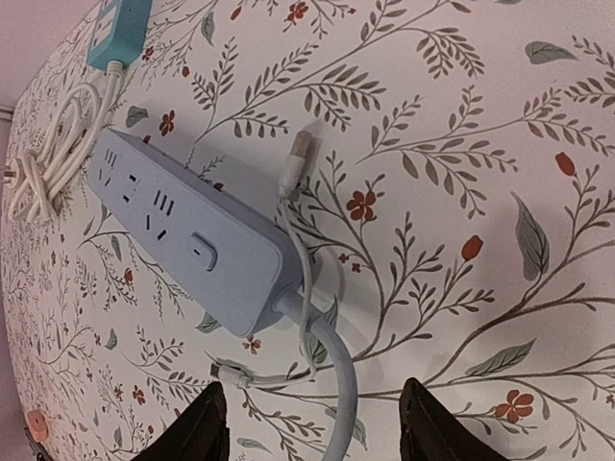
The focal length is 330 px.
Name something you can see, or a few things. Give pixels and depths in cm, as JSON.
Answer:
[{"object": "grey-blue power strip", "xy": [183, 230], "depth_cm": 14.3}, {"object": "thin white USB lead", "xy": [300, 163], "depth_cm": 13.8}]

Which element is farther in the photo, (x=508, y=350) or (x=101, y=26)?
(x=101, y=26)

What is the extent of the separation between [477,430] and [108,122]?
32.6 centimetres

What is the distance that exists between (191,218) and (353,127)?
0.08 meters

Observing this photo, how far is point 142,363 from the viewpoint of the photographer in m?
0.20

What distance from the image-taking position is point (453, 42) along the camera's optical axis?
116mm

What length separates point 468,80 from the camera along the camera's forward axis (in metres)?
0.11

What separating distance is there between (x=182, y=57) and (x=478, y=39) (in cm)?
18.3

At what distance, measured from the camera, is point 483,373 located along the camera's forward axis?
0.11 meters

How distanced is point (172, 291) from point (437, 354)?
151 millimetres

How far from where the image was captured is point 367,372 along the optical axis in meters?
0.13

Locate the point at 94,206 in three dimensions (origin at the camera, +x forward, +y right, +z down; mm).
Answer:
(238, -182, -19)

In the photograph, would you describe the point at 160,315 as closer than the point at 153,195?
No

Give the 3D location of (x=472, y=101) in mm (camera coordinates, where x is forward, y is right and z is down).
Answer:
(113, 65, -51)

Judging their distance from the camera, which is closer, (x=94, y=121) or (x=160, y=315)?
(x=160, y=315)

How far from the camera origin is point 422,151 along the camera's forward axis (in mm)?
123

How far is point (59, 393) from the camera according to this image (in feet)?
0.98

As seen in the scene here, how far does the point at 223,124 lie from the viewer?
170 mm
